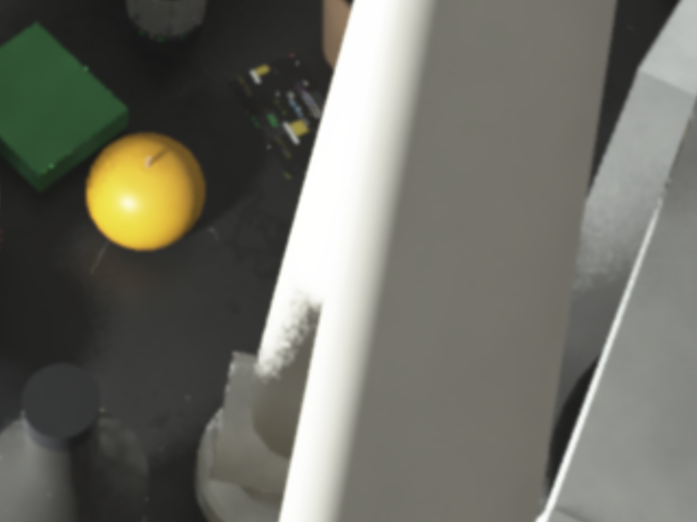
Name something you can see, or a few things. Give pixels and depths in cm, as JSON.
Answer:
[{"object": "bottle", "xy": [64, 510], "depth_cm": 62.4}, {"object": "card", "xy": [284, 112], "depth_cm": 98.0}]

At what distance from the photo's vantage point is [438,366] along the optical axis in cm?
28.6

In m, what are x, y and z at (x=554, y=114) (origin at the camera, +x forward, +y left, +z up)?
(0.300, -0.044, 0.031)

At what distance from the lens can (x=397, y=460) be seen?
28.4 cm

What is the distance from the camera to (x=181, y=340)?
2.956ft

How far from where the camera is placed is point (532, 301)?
0.294 meters

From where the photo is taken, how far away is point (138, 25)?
0.965m

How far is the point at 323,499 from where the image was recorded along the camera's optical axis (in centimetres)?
29.0

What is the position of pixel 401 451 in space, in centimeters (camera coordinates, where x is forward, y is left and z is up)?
(28.4, -1.1, -3.7)

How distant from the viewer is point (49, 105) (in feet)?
3.042

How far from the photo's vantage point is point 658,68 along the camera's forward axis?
3.349 ft
